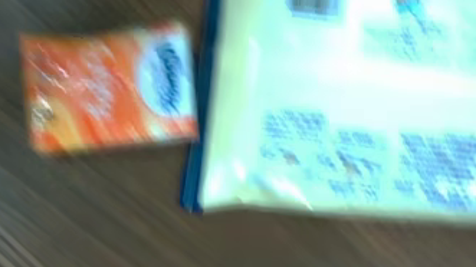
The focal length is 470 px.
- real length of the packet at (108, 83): 79 mm
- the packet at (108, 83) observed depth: 216 mm
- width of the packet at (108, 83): 52 mm
